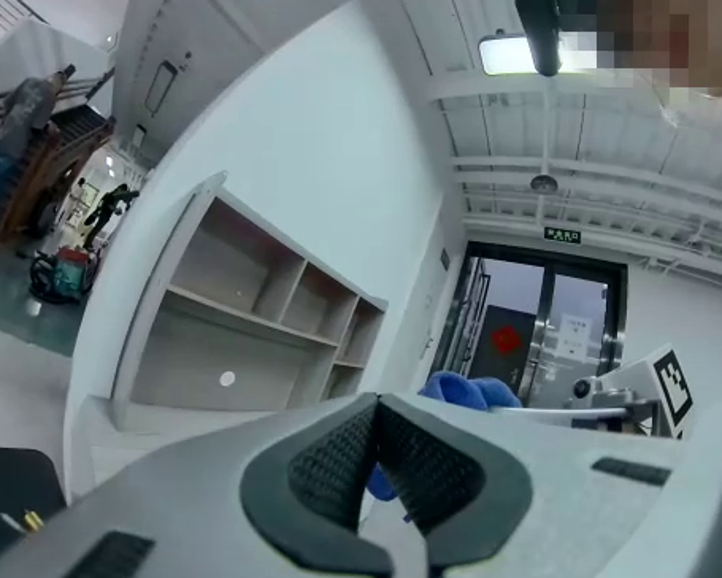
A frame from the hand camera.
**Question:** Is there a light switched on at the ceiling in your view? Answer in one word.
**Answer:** Yes

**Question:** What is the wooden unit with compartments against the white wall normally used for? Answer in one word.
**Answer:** Storage

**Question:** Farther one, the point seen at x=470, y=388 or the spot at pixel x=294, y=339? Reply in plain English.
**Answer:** The farther one is the spot at pixel x=294, y=339.

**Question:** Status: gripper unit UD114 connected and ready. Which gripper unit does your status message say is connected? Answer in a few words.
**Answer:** UD114

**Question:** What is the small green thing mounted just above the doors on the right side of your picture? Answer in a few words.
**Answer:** An exit sign

